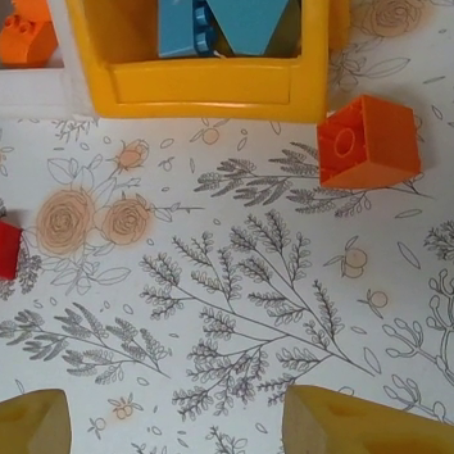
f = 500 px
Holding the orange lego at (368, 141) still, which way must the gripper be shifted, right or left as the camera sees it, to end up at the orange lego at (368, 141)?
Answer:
right
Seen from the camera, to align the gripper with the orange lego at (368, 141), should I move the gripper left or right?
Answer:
right
